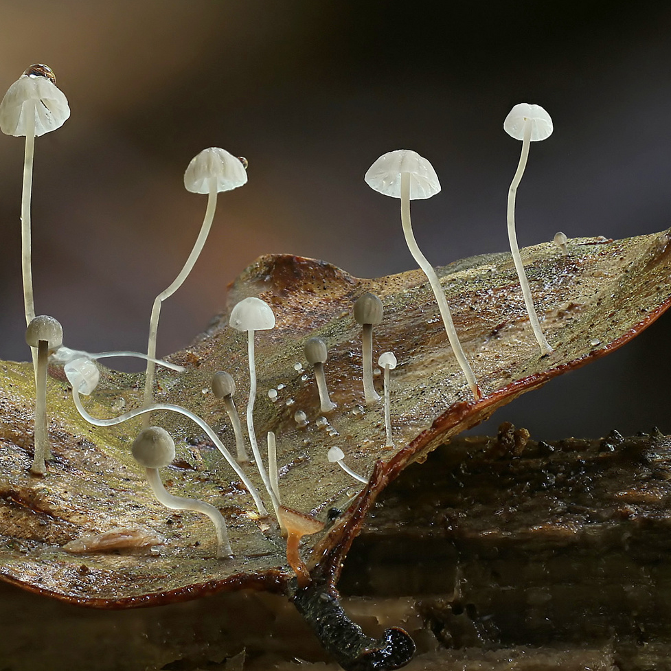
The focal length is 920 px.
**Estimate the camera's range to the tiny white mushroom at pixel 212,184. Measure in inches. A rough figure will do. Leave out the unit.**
2

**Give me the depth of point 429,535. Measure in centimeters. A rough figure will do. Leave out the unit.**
5

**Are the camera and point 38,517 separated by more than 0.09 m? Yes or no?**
No.

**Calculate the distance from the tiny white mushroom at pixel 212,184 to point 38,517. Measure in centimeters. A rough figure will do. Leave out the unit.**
2

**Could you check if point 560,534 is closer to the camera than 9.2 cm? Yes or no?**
Yes.

